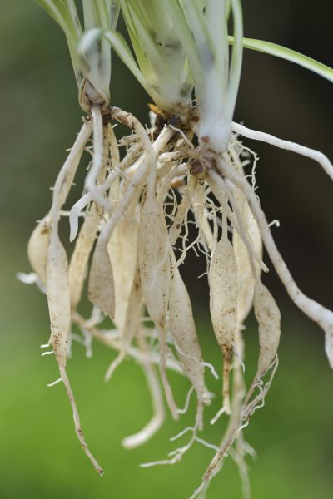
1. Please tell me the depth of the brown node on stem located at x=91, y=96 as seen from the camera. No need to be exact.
38 cm
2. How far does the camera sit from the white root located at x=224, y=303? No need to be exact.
39 cm
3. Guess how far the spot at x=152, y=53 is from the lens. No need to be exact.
38 cm
